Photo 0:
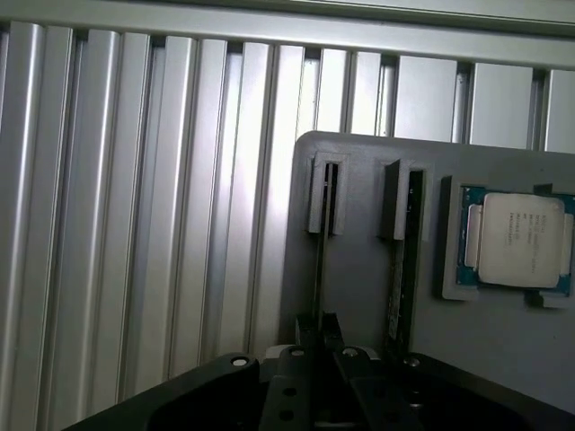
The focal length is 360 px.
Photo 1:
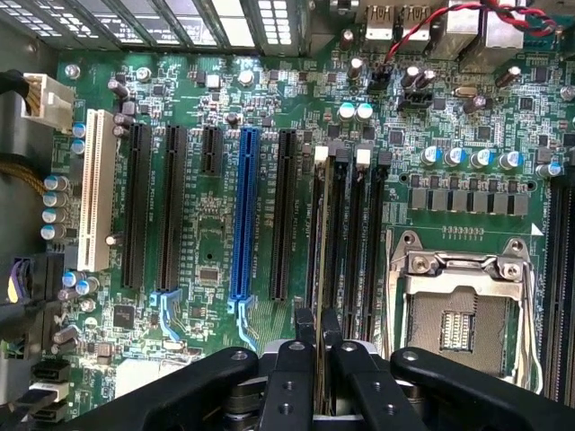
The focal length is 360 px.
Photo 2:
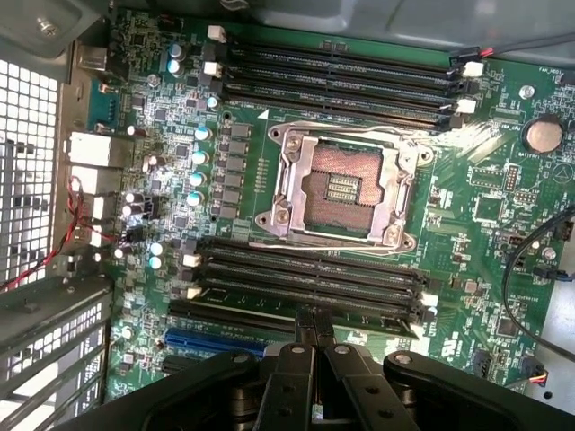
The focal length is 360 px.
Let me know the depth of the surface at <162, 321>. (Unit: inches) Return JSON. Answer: {"answer_in": 9.6}
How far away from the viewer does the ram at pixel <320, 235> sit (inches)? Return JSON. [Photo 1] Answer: {"answer_in": 7.4}
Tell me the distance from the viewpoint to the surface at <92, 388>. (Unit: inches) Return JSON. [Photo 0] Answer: {"answer_in": 7.0}
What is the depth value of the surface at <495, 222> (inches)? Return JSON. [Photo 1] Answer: {"answer_in": 7.3}
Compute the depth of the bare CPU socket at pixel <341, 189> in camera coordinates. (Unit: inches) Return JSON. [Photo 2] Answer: {"answer_in": 8.8}
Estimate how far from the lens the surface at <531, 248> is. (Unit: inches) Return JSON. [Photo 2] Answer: {"answer_in": 8.5}
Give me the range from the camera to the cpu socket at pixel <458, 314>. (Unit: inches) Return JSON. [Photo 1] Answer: {"answer_in": 7.3}
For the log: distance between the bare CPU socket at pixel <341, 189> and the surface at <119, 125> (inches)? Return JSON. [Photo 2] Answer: {"answer_in": 5.9}
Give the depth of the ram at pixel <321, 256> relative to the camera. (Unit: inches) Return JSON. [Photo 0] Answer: {"answer_in": 6.4}
